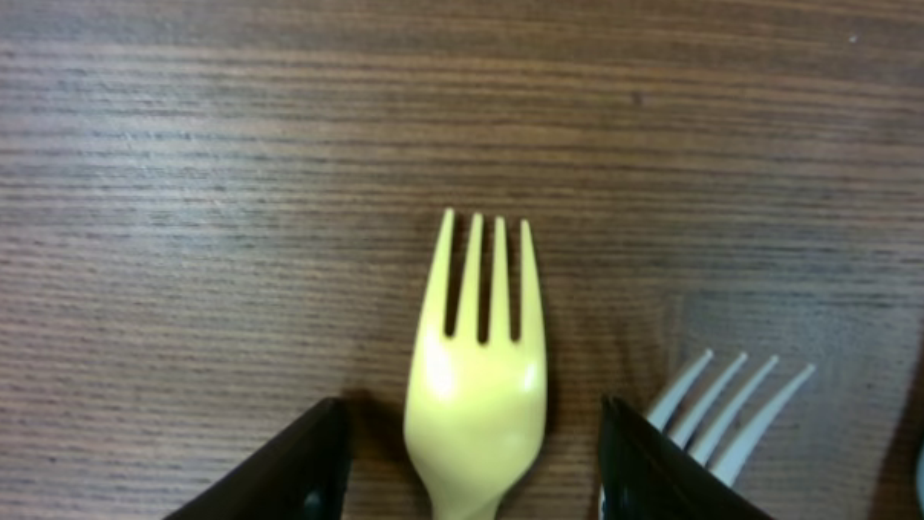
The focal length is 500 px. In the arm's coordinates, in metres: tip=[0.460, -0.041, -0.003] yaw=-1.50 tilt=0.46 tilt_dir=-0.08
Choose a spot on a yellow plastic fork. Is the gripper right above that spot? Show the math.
Yellow plastic fork: at (478, 383)
Spot straight below the gripper: (472, 421)
Gap right in the image ≈ 0.001 m
Gap up in the image ≈ 0.008 m
Image right, in the arm's axes = (cos(yaw), sin(yaw)) = (cos(-1.50), sin(-1.50)) = (0.071, -0.997)
Image up, in the arm's axes = (-sin(yaw), cos(yaw)) = (0.997, 0.071)
Move = gap right · image right + gap up · image up = 0.001 · (0.071, -0.997) + 0.008 · (0.997, 0.071) = (0.008, 0.000) m
Goal = tip + move = (0.460, -0.041) + (0.008, 0.000) = (0.468, -0.041) m
Length of the move = √(0.008² + 0.000²) = 0.008 m
Lined up (within 0.02 m)? 0.008 < 0.02, so yes
